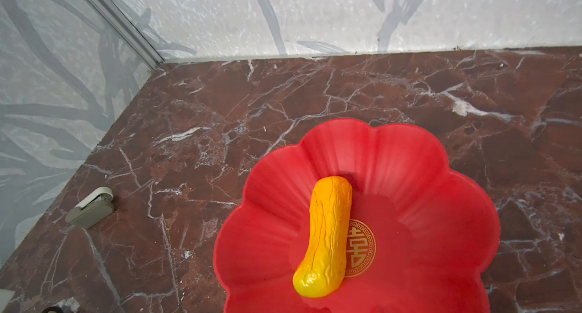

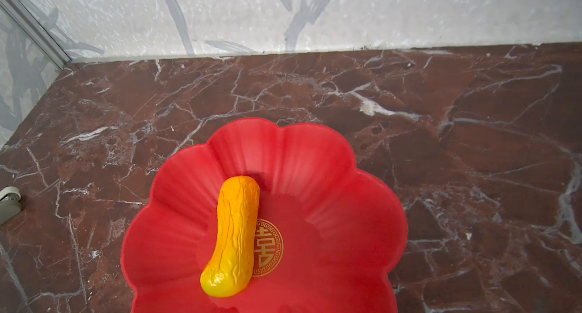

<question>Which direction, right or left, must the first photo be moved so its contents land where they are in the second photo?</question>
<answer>Left.</answer>
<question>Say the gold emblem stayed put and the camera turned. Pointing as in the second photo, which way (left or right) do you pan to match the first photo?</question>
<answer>Left.</answer>
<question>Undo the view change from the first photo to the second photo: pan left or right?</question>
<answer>Left.</answer>
